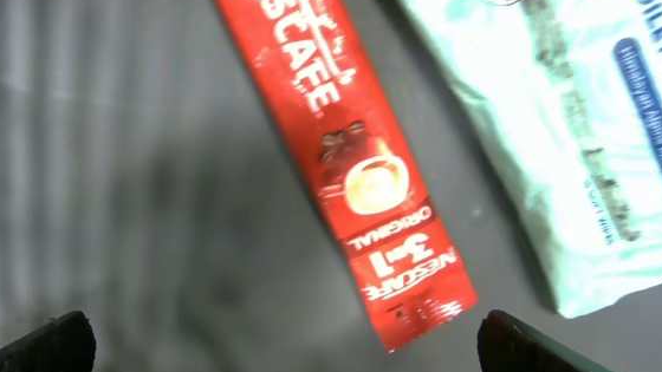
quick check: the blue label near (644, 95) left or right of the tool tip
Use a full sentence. Relative to my fingers, the blue label near (644, 95) is on my right.
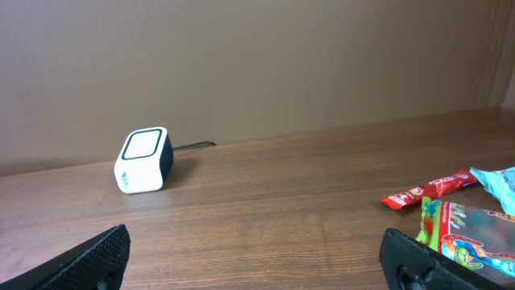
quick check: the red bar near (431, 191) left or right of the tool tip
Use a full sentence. Relative to my fingers, the red bar near (431, 191) is on my right.
